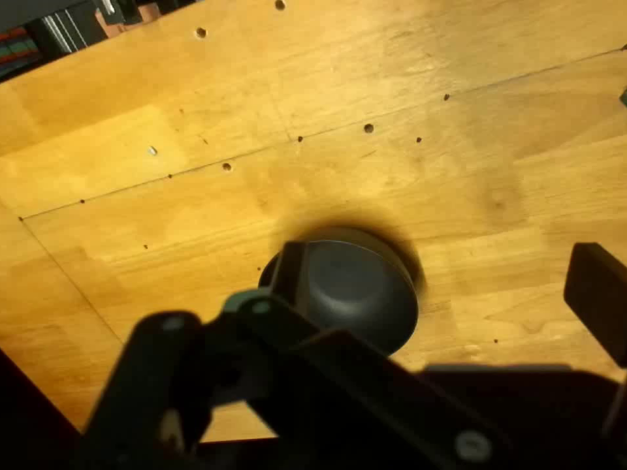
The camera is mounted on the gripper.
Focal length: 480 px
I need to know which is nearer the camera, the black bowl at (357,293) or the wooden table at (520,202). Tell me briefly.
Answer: The wooden table, by the look of it.
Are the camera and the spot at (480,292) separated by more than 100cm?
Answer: Nope.
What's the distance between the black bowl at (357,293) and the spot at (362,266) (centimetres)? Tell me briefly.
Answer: approx 4.1cm
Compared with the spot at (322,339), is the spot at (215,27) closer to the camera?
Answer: Nope.
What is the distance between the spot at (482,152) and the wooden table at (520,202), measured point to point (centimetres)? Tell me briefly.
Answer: Roughly 6.7cm.
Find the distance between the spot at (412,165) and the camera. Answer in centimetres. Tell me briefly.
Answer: Roughly 47.9cm.
